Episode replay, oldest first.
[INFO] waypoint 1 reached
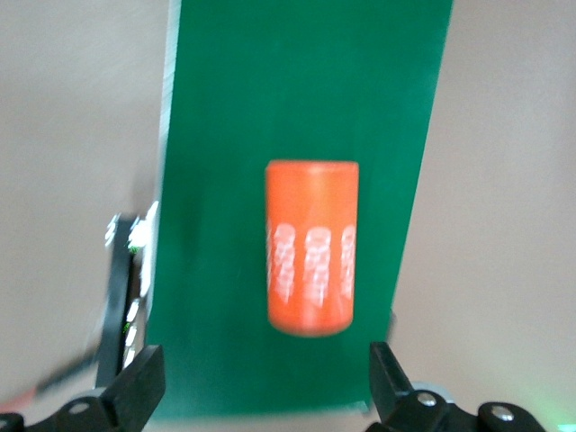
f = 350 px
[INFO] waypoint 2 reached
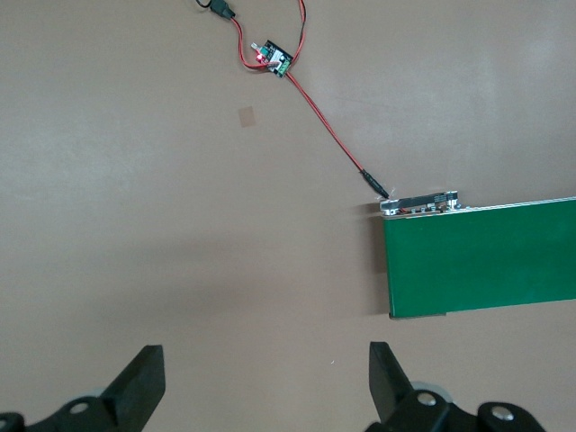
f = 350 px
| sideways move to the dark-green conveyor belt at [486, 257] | 29.1 centimetres right. |
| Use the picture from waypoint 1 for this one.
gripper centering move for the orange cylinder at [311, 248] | 2.0 centimetres right, 4.7 centimetres up. |
